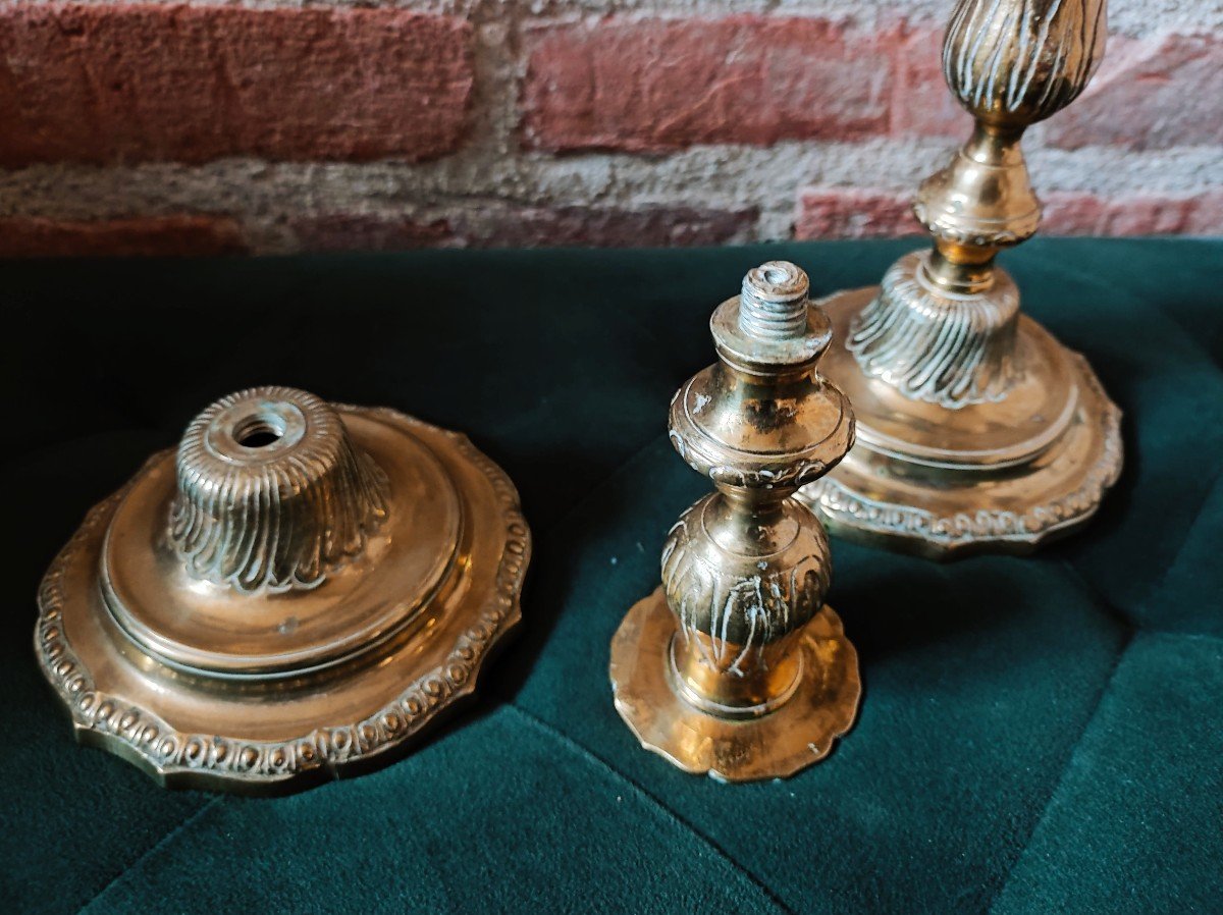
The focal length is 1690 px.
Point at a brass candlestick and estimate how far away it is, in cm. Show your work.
Position in the image: (746, 555)
Opposite edges: (724, 779), (779, 262)
Span in pixels = √((779 - 724)² + (779 - 262)²) = 520 px
True span ≈ 17.6 cm
Depth = focal length × true span / span in pixels = 1690 × 17.6 / 520 = 57.2 cm
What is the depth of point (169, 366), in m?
0.720
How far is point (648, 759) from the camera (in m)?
0.581
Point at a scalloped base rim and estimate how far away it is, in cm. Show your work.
Position in the image: (317, 743)
Opposite edges: (71, 713), (519, 617)
Span in pixels = √((519 - 71)² + (713 - 617)²) = 458 px
True span ≈ 15.6 cm
Depth = focal length × true span / span in pixels = 1690 × 15.6 / 458 = 57.6 cm
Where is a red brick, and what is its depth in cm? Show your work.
Position in the image: (705, 81)
Opposite edges: (522, 89), (889, 77)
Span in pixels = √((889 - 522)² + (89 - 77)²) = 367 px
True span ≈ 16.7 cm
Depth = focal length × true span / span in pixels = 1690 × 16.7 / 367 = 76.9 cm
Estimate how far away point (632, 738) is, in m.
0.587
